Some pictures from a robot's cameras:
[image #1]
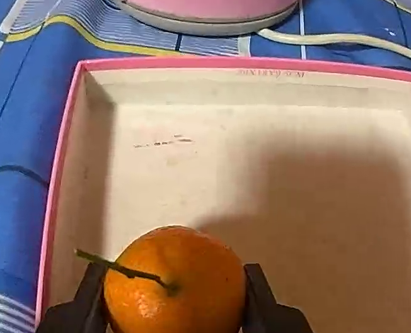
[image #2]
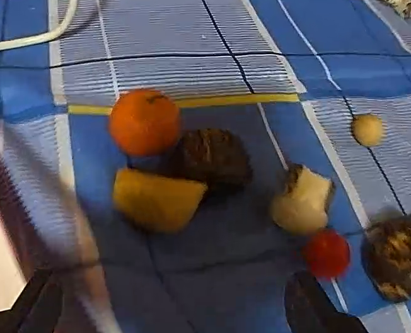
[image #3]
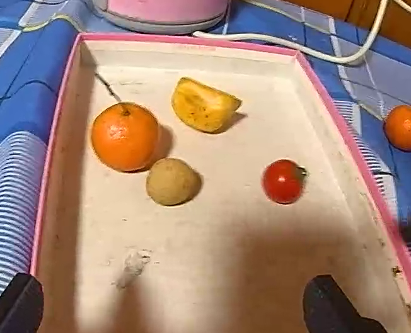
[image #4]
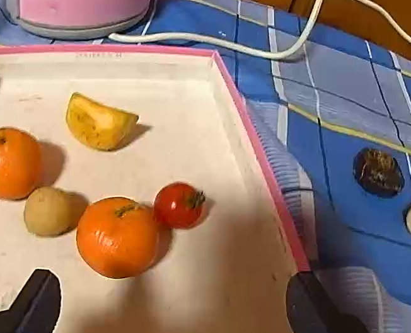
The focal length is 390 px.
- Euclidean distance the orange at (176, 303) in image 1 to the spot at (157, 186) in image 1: 3.1 inches
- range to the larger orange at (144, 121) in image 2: 7.9 inches
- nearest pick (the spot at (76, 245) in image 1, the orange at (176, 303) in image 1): the orange at (176, 303) in image 1
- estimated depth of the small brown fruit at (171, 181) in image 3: 8.1 inches
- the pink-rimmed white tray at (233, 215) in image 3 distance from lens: 8.7 inches
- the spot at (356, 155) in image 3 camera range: 9.5 inches
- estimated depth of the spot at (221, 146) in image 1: 7.2 inches
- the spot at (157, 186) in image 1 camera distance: 6.6 inches
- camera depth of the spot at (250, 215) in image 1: 6.5 inches
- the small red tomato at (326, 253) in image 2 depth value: 7.5 inches
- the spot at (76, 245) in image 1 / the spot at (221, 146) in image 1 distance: 3.2 inches
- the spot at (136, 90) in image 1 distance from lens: 7.3 inches
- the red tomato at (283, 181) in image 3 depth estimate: 8.7 inches
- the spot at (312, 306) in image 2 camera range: 3.5 inches
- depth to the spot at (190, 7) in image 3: 13.5 inches
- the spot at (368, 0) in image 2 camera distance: 15.7 inches
